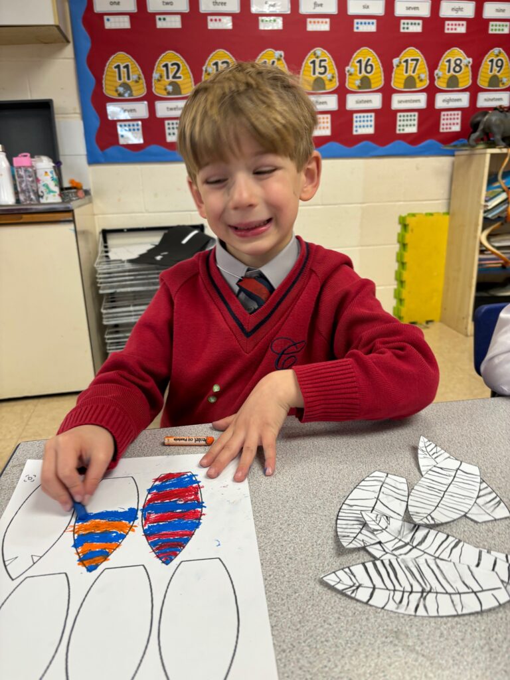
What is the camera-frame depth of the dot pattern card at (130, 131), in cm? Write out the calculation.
Opposite edges: (117, 133), (142, 133)
Physical size parallel to the image plane ~ 11.2 cm
Apparent size = 142 - 117 = 25 px
Focal length ~ 490 px
Distance = focal length * physical size / apparent size = 490 * 11.2 / 25 = 219.5 cm
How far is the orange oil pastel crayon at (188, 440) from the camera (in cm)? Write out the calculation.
Opposite edges: (163, 441), (214, 441)
Physical size parallel to the image plane ~ 6.1 cm
Apparent size = 214 - 163 = 51 px
Distance = focal length * physical size / apparent size = 490 * 6.1 / 51 = 58.6 cm
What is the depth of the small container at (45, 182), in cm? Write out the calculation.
Opposite edges: (43, 155), (51, 203)
Physical size parallel to the image plane ~ 18.4 cm
Apparent size = sqrt((51 - 43)**2 + (203 - 155)**2) = 49 px
Distance = focal length * physical size / apparent size = 490 * 18.4 / 49 = 184.0 cm
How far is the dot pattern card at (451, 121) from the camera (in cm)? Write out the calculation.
Opposite edges: (439, 121), (461, 121)
Physical size parallel to the image plane ~ 10.6 cm
Apparent size = 461 - 439 = 22 px
Distance = focal length * physical size / apparent size = 490 * 10.6 / 22 = 236.1 cm
